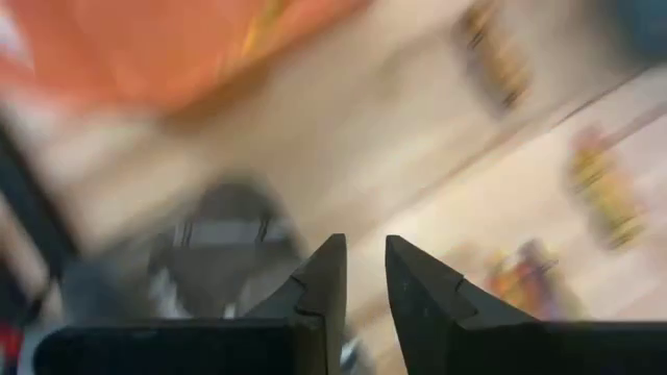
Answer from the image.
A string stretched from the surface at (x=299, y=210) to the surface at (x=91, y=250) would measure 17.7 cm.
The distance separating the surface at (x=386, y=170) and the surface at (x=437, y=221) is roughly 6.4 cm.
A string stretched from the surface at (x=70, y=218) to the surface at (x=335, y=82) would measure 25.0 cm.
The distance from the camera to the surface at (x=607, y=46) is 30.9 cm.
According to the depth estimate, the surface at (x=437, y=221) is 29.8 cm from the camera.
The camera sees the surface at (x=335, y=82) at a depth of 29.4 cm.
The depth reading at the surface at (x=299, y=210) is 29.1 cm.
